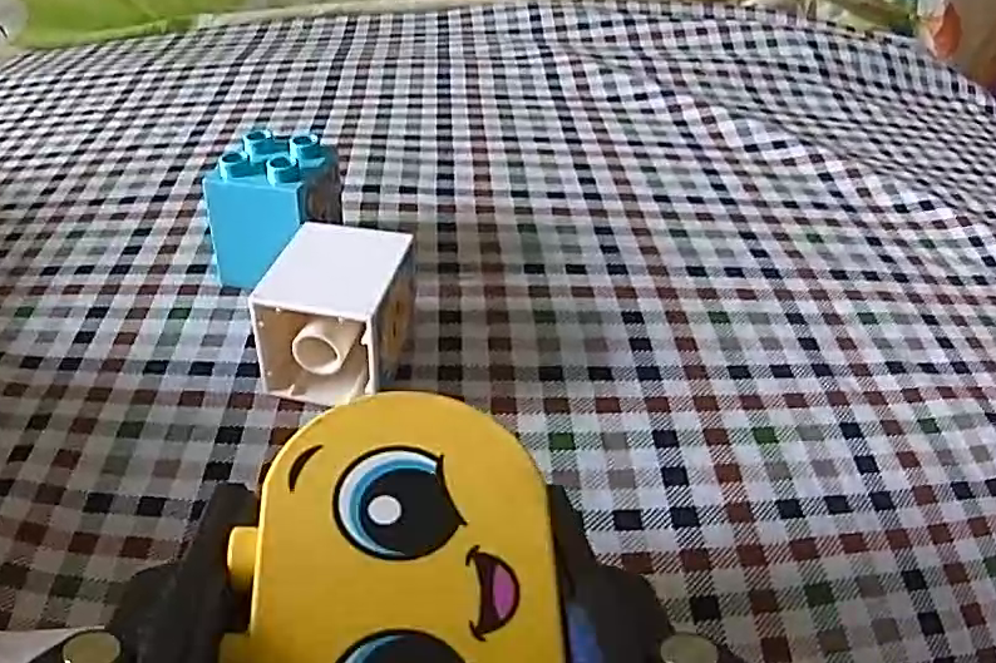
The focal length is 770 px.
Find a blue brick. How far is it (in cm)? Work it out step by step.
Location: (266, 186)
Opposite edges: (209, 240), (332, 147)
Size in the image = sqrt((332 - 209)^2 + (240 - 147)^2) = 154 px
Physical size: about 4.7 cm
Distance from the camera = focal length * physical size / size in the image = 770 * 4.7 / 154 = 23.5 cm
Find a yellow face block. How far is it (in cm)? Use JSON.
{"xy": [399, 661], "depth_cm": 8.3}
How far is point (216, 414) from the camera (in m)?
0.20
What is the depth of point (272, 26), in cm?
46.5
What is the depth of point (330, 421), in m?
0.11
